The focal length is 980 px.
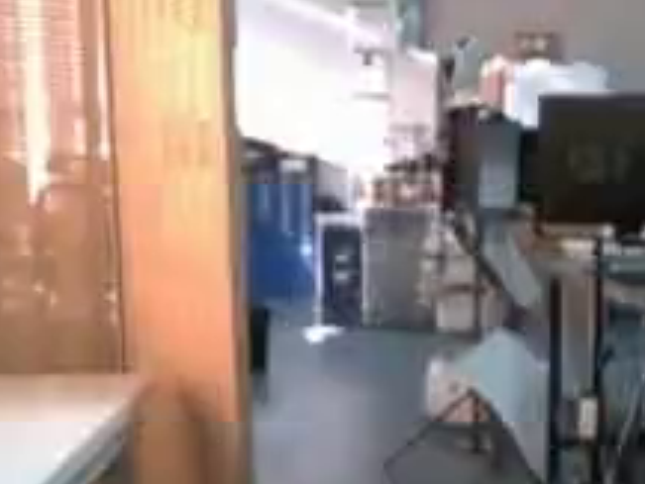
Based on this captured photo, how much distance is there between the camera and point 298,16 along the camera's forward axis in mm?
7812

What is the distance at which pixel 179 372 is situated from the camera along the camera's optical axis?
125.7 cm

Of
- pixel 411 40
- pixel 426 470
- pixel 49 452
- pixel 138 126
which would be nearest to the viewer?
pixel 49 452

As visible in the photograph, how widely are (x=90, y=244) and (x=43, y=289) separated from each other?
9.1 cm

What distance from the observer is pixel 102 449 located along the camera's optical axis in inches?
40.62

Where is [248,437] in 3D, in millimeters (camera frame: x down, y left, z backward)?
(223, 79, -1130)

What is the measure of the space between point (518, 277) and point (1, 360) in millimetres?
2990

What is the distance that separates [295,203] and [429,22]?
180.8 cm

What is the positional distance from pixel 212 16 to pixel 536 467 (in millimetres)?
2582

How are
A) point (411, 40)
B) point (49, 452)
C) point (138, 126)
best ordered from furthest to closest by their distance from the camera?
point (411, 40) > point (138, 126) > point (49, 452)

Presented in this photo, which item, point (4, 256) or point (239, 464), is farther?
point (4, 256)

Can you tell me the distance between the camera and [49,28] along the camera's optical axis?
147.0cm

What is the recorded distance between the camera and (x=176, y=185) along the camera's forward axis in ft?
4.00

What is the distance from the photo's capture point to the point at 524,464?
348.7cm

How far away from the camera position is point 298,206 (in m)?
8.15

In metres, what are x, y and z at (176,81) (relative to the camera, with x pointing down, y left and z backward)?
(-0.182, 0.159, -1.187)

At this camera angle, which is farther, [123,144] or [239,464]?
[123,144]

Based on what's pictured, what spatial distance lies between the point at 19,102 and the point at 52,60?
0.242ft

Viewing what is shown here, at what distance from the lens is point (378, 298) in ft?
23.19

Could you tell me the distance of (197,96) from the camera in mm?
1128

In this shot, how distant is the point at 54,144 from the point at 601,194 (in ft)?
4.51

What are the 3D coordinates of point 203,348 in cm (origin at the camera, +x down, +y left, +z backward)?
(12.6, 13.2, -117.8)

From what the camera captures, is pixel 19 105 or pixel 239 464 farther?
pixel 19 105
